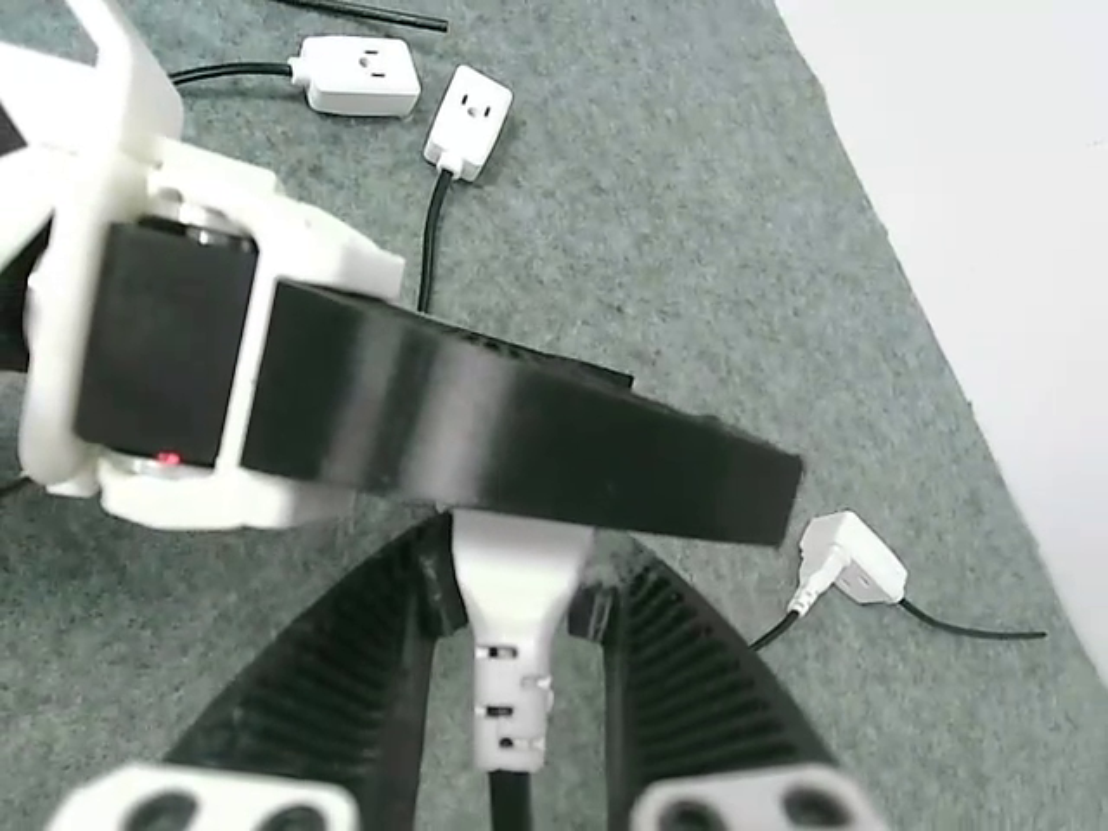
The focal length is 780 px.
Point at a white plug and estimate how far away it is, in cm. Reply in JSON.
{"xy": [355, 77], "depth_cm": 35.2}
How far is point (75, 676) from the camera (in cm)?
26.5
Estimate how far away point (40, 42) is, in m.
0.319
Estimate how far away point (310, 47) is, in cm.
34.7
